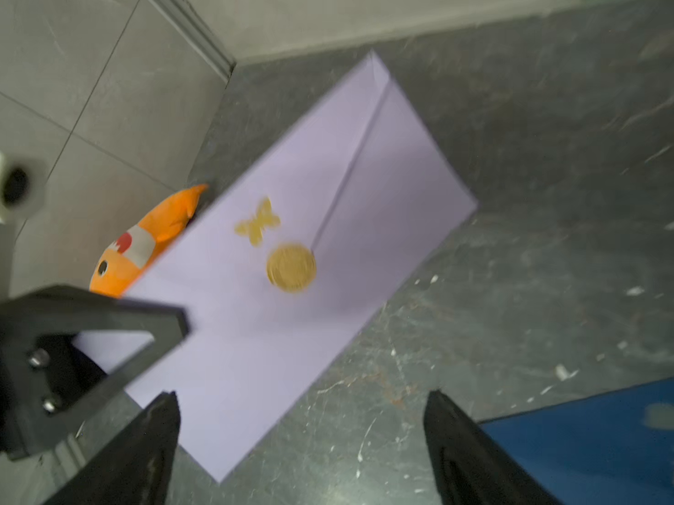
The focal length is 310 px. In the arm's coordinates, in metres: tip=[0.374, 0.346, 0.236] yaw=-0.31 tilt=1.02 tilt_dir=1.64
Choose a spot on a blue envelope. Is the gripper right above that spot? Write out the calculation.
Blue envelope: at (596, 450)
Going straight down, the gripper lands at: (441, 398)
Error right in the picture ≈ 0.096 m
Error up in the picture ≈ -0.028 m
Picture right, in the arm's axes = (cos(yaw), sin(yaw)) = (cos(-0.31), sin(-0.31)) = (0.952, -0.305)
Picture up, in the arm's axes = (-sin(yaw), cos(yaw)) = (0.305, 0.952)
Move = error right * picture right + error up * picture up = 0.096 * (0.952, -0.305) + (-0.028) * (0.305, 0.952) = (0.083, -0.056) m
Target = tip + move = (0.374, 0.346) + (0.083, -0.056) = (0.457, 0.290) m
Distance to move = sqrt(0.083^2 + (-0.056)^2) = 0.100 m
Lined up (within 0.02 m)? 0.100 >= 0.02, so no
